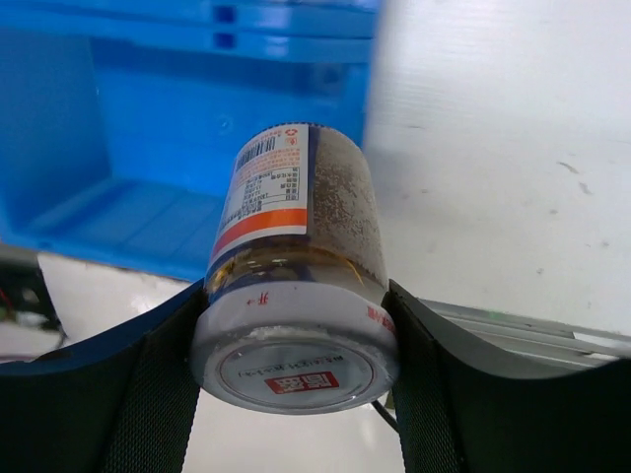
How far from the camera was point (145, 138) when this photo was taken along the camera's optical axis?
1.086ft

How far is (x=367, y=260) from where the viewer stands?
11.7 centimetres

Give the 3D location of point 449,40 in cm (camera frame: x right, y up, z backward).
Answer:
(8.8, 13.3, -25.3)

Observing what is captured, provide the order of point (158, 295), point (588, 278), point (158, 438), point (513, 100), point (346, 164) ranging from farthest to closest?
point (158, 295)
point (588, 278)
point (513, 100)
point (346, 164)
point (158, 438)

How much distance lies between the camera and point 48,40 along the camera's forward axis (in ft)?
0.866

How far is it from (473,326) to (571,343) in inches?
3.50

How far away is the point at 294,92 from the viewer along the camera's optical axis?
288 millimetres

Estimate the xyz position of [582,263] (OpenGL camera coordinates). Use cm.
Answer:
(21.8, -1.7, -31.3)

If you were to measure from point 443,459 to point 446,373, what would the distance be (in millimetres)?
20

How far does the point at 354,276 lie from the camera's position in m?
0.107

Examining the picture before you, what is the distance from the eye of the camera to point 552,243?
1.016 ft

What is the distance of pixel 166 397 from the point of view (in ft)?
0.314

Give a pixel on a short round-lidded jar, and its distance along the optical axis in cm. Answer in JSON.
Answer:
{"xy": [297, 287], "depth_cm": 9.7}

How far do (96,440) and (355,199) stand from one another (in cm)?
9.7

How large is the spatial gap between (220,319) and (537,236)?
11.56 inches

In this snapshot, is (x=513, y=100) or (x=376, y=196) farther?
(x=376, y=196)

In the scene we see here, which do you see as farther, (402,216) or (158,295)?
(158,295)

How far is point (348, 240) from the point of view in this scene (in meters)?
0.115
